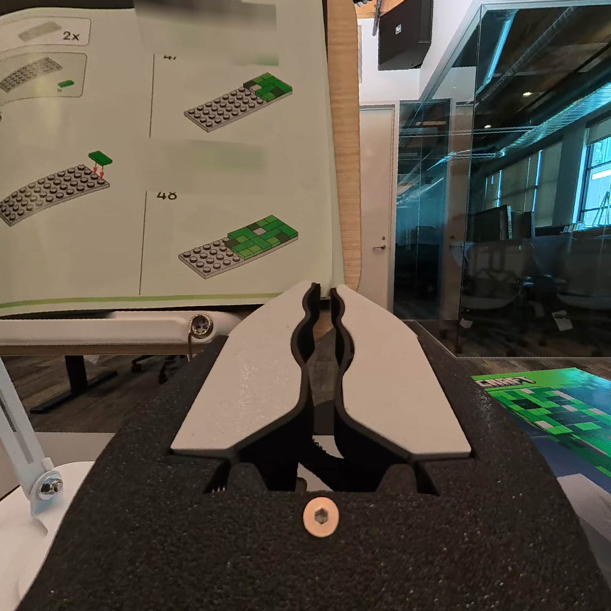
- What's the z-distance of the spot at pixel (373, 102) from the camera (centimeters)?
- 315.7 centimeters
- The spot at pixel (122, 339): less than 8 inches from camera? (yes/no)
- yes
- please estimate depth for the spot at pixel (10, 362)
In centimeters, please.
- 264.1 centimeters
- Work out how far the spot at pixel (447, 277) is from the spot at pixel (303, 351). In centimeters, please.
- 350.6 centimeters
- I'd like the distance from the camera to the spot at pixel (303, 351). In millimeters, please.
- 100 millimeters
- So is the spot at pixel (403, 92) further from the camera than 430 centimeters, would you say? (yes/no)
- no
